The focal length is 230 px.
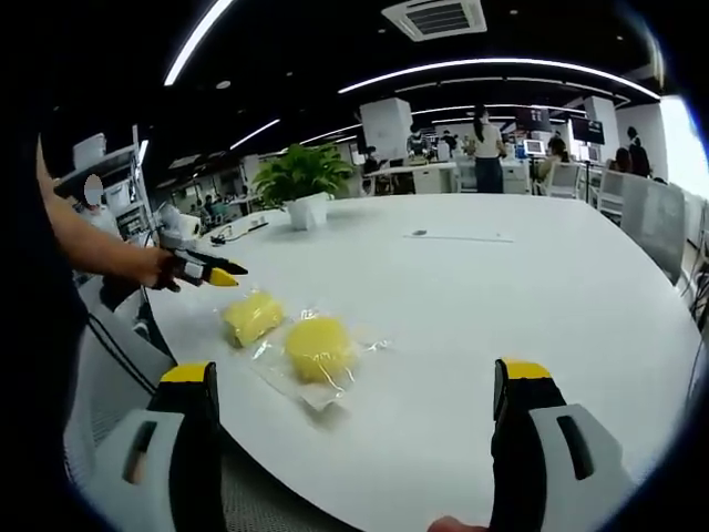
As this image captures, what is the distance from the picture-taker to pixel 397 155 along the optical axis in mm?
5229

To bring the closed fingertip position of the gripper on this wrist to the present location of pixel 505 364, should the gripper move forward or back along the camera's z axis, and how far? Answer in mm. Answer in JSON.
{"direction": "back", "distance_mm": 42}

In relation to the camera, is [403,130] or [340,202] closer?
[340,202]

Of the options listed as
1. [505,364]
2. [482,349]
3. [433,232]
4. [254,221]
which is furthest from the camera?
[254,221]

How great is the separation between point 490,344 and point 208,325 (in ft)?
1.565

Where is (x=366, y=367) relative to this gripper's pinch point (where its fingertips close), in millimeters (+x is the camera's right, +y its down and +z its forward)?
(0, 68, 124)

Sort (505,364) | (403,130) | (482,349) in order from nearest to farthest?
(505,364), (482,349), (403,130)

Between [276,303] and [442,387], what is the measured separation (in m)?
0.273

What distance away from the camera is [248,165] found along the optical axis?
532.1cm

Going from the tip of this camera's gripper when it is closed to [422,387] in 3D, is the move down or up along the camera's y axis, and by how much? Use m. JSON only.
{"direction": "down", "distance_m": 0.075}

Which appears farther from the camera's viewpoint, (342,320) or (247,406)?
(342,320)

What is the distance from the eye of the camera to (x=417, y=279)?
407 millimetres

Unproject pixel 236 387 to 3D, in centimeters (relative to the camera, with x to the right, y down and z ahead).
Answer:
(-15.4, 16.3, 24.1)

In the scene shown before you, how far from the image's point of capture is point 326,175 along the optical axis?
31.83 inches

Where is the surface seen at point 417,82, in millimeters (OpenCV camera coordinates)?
(1310, -3855, 3818)

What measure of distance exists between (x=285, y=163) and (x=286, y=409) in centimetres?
75.5

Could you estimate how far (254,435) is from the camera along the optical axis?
0.176 m

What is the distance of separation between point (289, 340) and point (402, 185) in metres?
3.822

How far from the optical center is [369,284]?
427 millimetres

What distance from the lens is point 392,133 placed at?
5.047m

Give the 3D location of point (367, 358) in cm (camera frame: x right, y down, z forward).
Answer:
(1.3, 11.7, 26.5)

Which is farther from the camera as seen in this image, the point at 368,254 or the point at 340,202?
the point at 340,202

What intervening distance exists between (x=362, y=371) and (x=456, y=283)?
0.222 metres

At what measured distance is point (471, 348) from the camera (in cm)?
23.8

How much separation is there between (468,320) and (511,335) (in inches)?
2.57

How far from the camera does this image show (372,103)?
4.888 metres

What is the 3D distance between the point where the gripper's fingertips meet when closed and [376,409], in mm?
114
